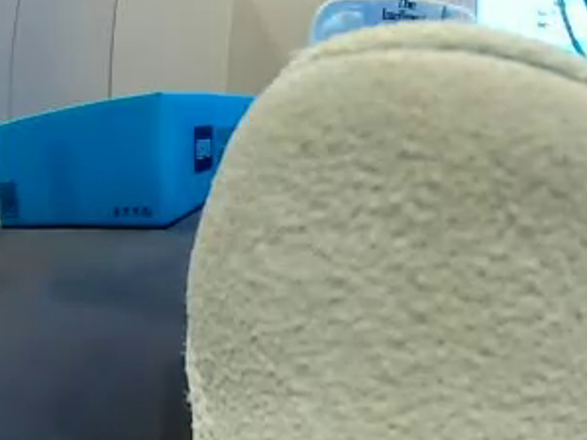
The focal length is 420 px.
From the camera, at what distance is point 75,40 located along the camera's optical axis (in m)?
2.051

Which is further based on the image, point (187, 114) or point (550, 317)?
point (187, 114)

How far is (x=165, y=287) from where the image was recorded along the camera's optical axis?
0.286 meters

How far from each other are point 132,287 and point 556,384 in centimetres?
29.4

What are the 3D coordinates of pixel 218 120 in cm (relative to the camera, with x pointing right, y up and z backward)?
(-10.4, 13.4, -54.8)

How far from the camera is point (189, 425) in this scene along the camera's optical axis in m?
0.152

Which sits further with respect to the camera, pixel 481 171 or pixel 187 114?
pixel 187 114

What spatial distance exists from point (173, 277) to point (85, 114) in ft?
0.798

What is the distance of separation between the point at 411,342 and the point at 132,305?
25.5 centimetres

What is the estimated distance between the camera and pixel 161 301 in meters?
0.267

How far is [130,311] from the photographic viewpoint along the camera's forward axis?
0.254 metres

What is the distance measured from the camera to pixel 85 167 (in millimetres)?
434

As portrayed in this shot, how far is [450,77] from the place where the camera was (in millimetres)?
43

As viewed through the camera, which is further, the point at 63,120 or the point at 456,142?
the point at 63,120

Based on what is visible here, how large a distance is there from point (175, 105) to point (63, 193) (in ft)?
0.570

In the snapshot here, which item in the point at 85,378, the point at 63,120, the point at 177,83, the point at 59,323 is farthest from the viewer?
the point at 177,83

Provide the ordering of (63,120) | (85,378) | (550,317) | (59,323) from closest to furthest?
(550,317), (85,378), (59,323), (63,120)

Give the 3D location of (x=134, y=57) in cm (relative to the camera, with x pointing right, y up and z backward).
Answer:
(-103.9, 102.3, -235.0)

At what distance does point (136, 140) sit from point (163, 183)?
5.6 cm

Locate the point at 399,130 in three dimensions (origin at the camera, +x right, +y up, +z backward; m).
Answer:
(0.011, 0.010, -0.044)

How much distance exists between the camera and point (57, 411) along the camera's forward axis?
15.6 centimetres

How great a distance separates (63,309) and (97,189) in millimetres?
213

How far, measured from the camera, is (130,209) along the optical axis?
434 mm
